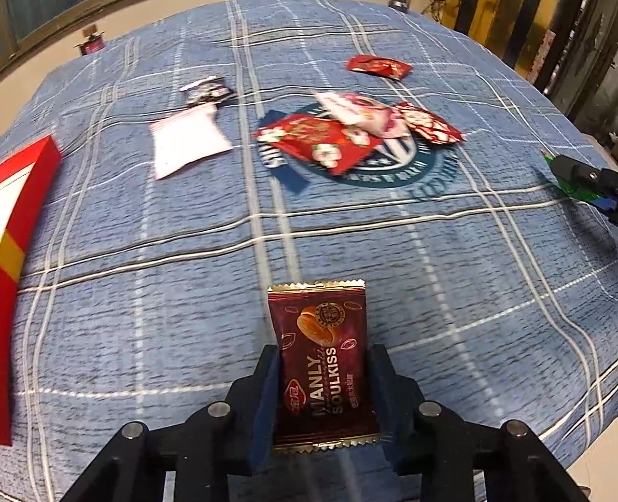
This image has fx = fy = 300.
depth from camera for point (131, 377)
About 0.115 meters

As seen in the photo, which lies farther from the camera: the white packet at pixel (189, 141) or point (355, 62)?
Point (355, 62)

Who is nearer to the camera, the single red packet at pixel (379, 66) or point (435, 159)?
Point (435, 159)

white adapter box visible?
No

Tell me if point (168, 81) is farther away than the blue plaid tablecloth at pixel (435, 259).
Yes

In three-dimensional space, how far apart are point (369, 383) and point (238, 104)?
About 0.242 meters

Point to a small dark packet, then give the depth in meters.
(208, 90), 0.235 meters

